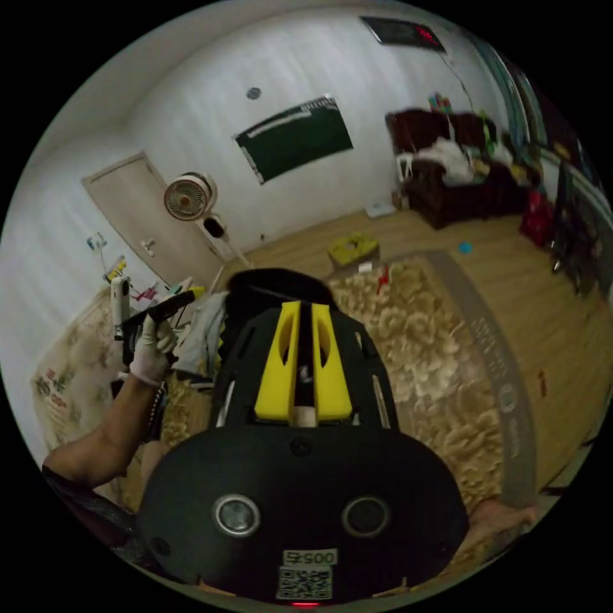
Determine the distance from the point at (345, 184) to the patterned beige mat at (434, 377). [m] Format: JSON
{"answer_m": 2.2}
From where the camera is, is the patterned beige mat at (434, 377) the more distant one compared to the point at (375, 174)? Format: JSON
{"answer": false}
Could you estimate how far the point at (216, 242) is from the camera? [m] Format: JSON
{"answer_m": 2.4}
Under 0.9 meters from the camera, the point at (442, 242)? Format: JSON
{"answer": false}
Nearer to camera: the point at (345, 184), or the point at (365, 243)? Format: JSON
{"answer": "point at (365, 243)"}
